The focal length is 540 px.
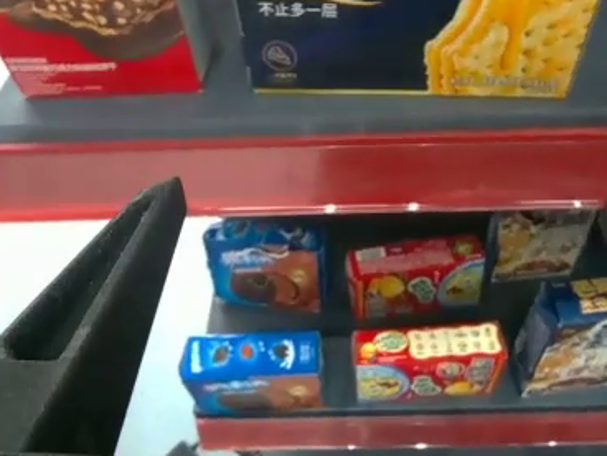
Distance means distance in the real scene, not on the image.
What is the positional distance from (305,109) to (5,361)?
0.660 feet

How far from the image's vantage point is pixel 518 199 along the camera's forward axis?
0.857 ft

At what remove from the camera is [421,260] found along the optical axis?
57.3 centimetres

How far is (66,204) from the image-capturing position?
0.912 feet

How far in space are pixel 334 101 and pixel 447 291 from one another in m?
0.385

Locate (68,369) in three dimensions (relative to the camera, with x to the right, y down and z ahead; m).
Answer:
(-0.034, 0.021, 0.082)

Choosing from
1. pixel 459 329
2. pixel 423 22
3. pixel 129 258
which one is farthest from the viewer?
pixel 459 329

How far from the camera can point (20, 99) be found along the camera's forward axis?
289mm

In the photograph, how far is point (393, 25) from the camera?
0.780ft

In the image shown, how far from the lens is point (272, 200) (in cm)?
27.0

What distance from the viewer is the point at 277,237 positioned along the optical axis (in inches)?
23.59

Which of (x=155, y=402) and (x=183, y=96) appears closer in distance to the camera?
(x=183, y=96)

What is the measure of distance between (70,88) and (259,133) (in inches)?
4.01

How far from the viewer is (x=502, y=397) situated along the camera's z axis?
550 mm

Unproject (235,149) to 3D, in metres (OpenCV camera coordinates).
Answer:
(-0.032, -0.037, 0.259)

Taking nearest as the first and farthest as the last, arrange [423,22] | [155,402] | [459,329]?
[423,22]
[459,329]
[155,402]

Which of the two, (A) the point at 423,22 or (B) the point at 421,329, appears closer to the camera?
(A) the point at 423,22

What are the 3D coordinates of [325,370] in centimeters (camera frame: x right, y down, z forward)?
(2.5, 15.6, 58.9)

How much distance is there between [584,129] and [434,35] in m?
0.085

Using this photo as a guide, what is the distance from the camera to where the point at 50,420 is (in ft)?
0.250

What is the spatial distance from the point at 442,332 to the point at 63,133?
0.385 meters

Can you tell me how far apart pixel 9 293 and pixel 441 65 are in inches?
53.51
